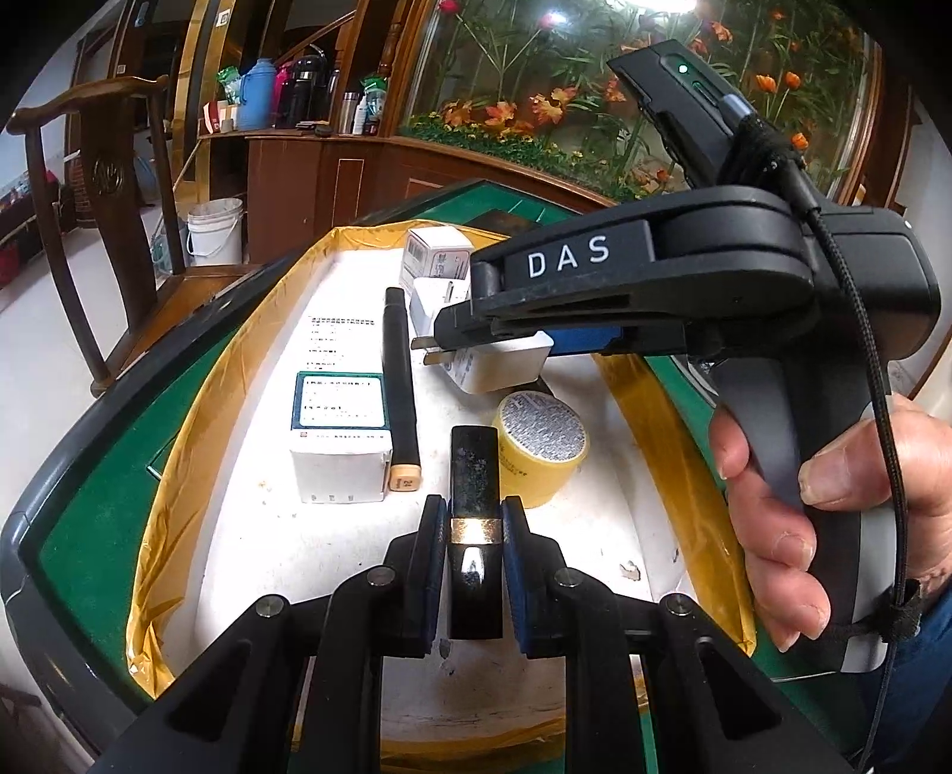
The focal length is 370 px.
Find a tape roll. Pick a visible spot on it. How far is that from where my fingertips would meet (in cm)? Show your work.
Where the fingertips would meet: at (469, 507), depth ~ 13.1 cm
Tape roll: at (543, 438), depth ~ 13.7 cm
Forward = object depth - fingertip depth = 13.7 - 13.1 = 0.6 cm
Right of the fingertips ~ 2.8 cm
Down from the fingertips ~ -2.5 cm
Distance = sqrt(forward**2 + right**2 + down**2) = sqrt(0.6**2 + 2.8**2 + (-2.5)**2) = 3.8 cm
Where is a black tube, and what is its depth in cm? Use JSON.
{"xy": [475, 536], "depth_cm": 11.7}
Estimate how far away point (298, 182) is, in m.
1.12
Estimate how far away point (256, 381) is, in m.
0.14
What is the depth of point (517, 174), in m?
1.09
